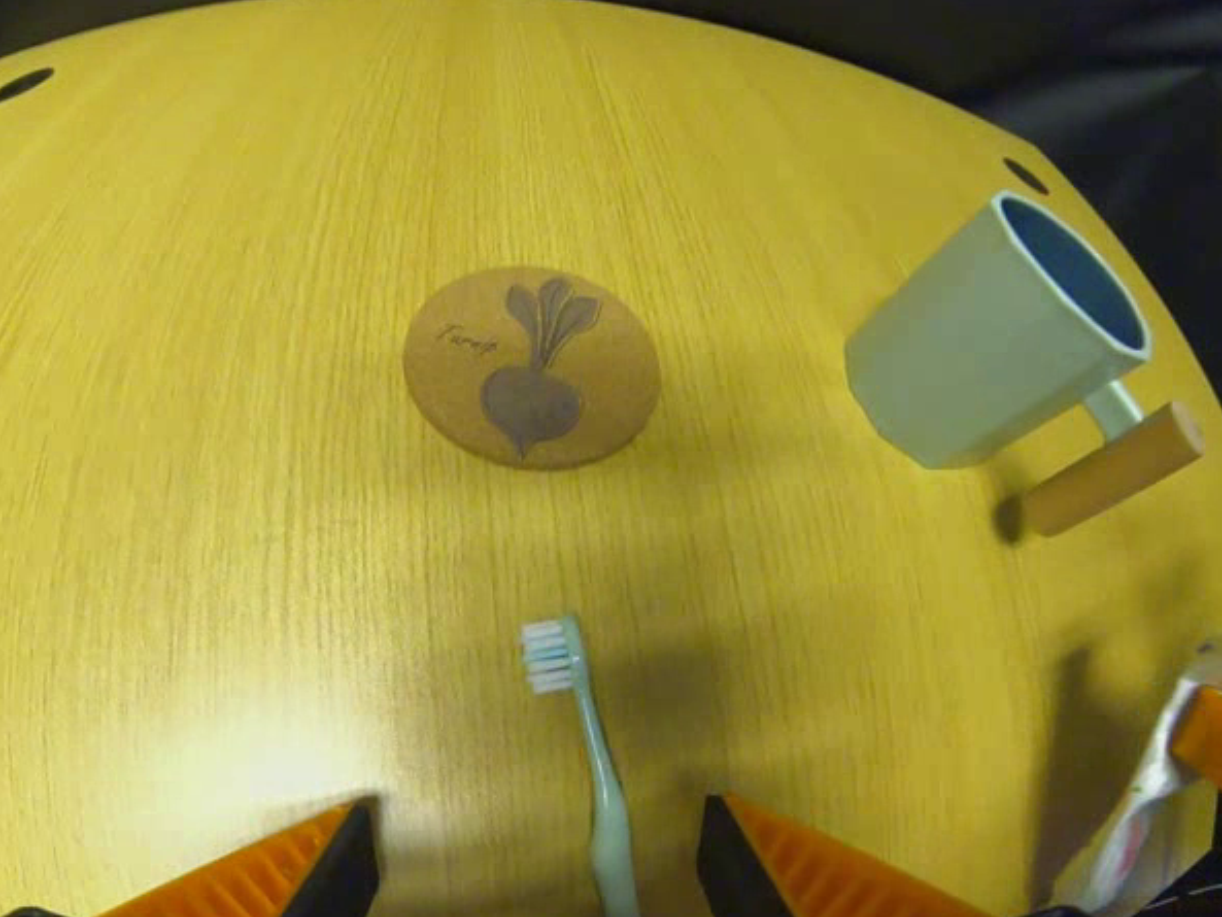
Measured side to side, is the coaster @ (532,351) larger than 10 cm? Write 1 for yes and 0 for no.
0

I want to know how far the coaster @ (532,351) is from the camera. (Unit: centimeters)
around 20.6 cm

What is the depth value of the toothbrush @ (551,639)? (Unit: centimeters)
around 17.3 cm

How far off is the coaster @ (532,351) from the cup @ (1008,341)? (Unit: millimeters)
around 153 mm

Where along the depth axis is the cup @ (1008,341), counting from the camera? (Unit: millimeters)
around 155 mm

